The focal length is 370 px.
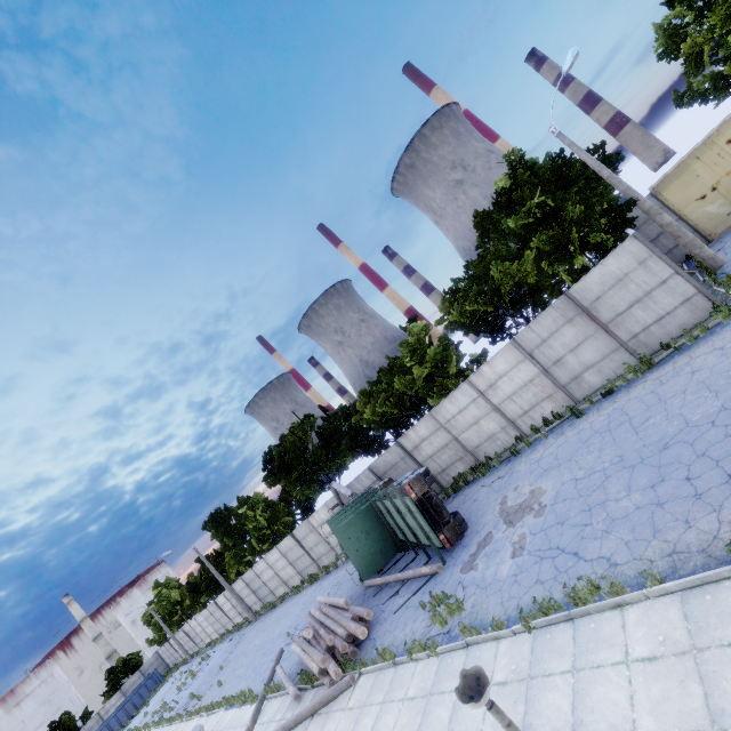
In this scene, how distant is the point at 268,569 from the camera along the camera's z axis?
3225 centimetres

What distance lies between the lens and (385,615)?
543 inches

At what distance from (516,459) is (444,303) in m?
9.60

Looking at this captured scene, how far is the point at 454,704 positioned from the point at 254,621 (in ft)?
109

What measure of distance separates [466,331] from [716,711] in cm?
1637

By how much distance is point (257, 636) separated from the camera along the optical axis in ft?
92.1

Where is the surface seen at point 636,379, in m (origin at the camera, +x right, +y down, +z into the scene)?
(9.52, 0.50, 12.83)

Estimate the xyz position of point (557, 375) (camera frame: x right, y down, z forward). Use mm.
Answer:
(8018, 404, 15227)

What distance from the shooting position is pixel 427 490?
14414 mm

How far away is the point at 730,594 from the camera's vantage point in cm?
541

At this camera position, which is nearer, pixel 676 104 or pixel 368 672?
pixel 368 672

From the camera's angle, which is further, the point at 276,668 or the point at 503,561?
the point at 276,668

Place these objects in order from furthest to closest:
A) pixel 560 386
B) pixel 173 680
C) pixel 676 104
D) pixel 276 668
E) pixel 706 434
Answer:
pixel 173 680, pixel 676 104, pixel 276 668, pixel 560 386, pixel 706 434

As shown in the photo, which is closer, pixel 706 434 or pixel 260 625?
pixel 706 434

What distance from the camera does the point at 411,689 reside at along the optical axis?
9.32 m

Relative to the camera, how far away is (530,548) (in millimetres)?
10023

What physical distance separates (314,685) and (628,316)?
17840 millimetres

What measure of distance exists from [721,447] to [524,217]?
39.2 feet

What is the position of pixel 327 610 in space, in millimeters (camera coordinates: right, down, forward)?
(-1695, 10851, 16188)

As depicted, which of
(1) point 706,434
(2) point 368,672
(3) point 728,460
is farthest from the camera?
(2) point 368,672

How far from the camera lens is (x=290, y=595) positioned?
3039 centimetres

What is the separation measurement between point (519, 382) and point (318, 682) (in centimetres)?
1406

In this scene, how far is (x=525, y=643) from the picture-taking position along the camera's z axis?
7.63 meters
